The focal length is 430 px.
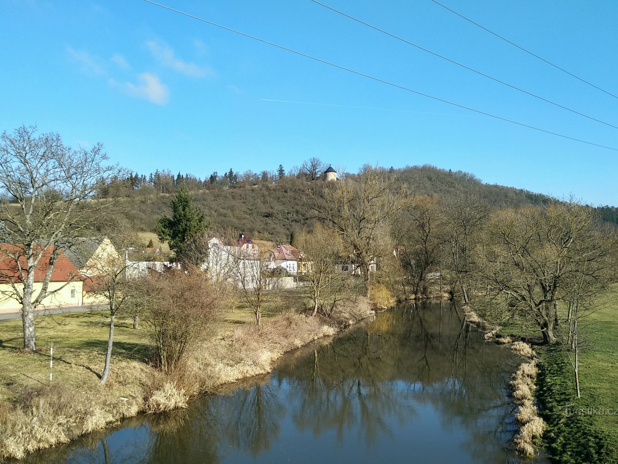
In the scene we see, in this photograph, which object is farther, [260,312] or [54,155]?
[260,312]

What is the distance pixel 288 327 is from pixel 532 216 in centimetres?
1854

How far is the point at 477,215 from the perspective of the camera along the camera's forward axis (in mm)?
41276

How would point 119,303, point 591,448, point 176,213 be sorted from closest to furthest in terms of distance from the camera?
point 591,448 < point 119,303 < point 176,213

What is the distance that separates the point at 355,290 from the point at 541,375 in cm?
1671

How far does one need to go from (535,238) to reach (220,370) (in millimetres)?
18377

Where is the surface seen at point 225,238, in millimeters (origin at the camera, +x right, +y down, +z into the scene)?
(-5708, 433, 29372)

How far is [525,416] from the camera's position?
40.1 ft

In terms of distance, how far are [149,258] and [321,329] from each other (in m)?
11.7

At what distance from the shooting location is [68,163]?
1649 cm

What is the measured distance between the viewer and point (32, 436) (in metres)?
10.1

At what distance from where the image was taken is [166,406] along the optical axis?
42.9 ft

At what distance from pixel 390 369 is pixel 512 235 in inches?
399

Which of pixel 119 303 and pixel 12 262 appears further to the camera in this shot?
pixel 12 262

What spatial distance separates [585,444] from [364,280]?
23191 mm

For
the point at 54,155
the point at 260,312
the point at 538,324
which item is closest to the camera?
the point at 54,155

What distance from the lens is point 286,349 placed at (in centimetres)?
2139

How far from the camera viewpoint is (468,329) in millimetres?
28771

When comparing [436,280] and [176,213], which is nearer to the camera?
[176,213]

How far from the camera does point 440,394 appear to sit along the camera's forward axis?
15.9m

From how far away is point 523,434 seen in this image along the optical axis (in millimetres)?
10971

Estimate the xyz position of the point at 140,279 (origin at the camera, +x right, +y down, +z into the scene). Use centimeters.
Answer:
(-587, 166, 1499)

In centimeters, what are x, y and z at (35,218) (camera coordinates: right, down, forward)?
(-1123, -54, 1768)
